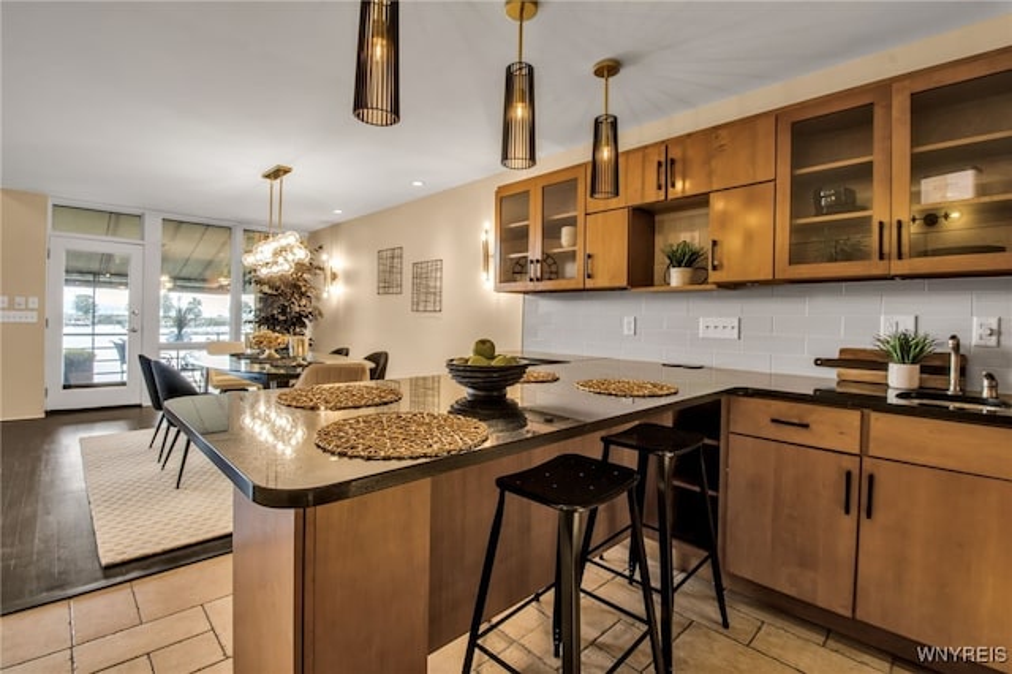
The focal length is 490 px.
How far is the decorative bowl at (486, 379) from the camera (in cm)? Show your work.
Opposite edges: (446, 366), (525, 372)
Real span ≈ 23.4 cm
Span in the image = sqrt((525 - 446)^2 + (372 - 366)^2) = 79 px
Distance = focal length * real span / span in the image = 490 * 23.4 / 79 = 145.1 cm
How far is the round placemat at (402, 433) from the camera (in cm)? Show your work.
Opposite edges: (314, 435), (489, 435)
Real span ≈ 37.1 cm
Span in the image = 489 - 314 = 175 px
Distance = focal length * real span / span in the image = 490 * 37.1 / 175 = 103.9 cm
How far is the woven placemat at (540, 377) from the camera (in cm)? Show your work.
Opposite edges: (522, 378), (559, 378)
Real span ≈ 15.2 cm
Span in the image = 559 - 522 = 37 px
Distance = focal length * real span / span in the image = 490 * 15.2 / 37 = 201.3 cm
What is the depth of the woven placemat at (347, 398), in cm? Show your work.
Opposite edges: (278, 400), (401, 393)
Real span ≈ 37.8 cm
Span in the image = sqrt((401 - 278)^2 + (400 - 393)^2) = 123 px
Distance = focal length * real span / span in the image = 490 * 37.8 / 123 = 150.6 cm
